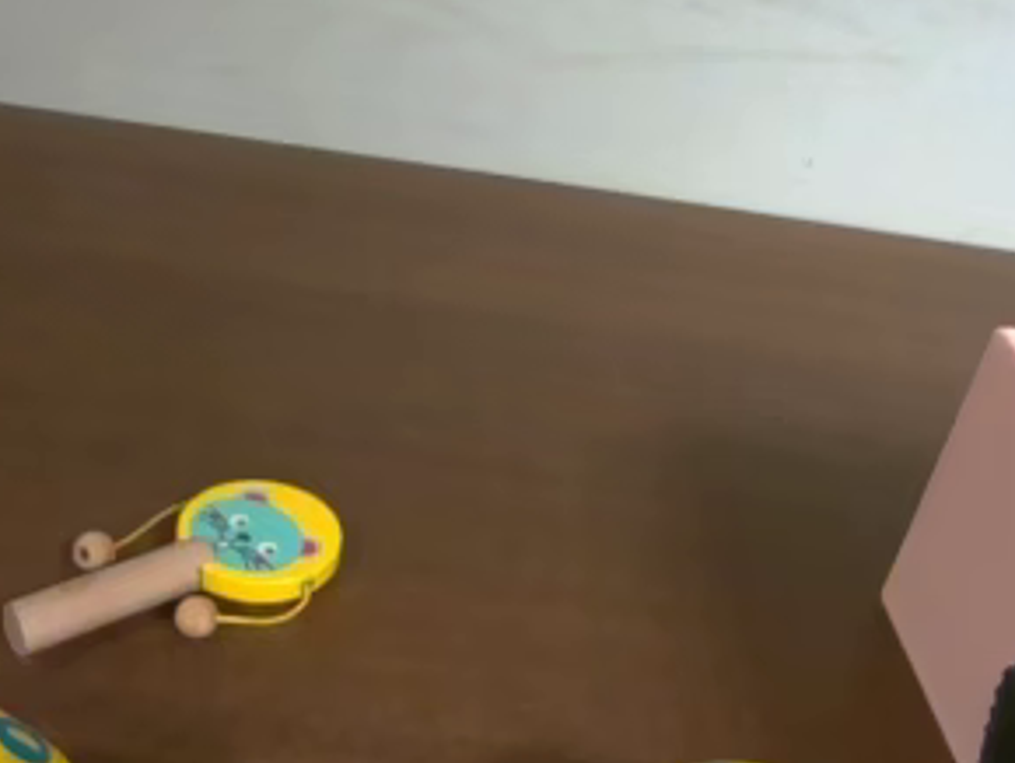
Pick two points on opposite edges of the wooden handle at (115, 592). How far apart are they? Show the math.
Real size ≈ 5.6 cm
Opposite edges: (9, 631), (207, 559)
Apparent size = sqrt((207 - 9)^2 + (631 - 559)^2) = 211 px
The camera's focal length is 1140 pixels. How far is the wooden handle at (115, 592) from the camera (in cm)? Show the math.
Distance from the camera = focal length * real size / apparent size = 1140 * 5.6 / 211 = 30.3 cm
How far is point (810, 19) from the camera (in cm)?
56.9
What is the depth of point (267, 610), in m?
0.330
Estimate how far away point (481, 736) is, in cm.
30.3
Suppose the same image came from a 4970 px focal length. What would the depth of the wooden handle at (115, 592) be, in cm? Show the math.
Distance from the camera = focal length * real size / apparent size = 4970 * 5.6 / 211 = 131.9 cm
